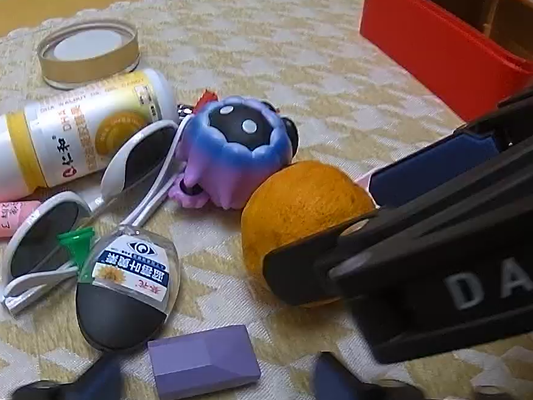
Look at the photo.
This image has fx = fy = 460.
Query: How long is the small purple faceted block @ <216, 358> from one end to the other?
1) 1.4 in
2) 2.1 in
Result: 1)
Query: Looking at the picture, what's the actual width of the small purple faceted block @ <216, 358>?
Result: 0.8 in.
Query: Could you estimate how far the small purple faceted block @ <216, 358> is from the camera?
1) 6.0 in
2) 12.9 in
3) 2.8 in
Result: 1)
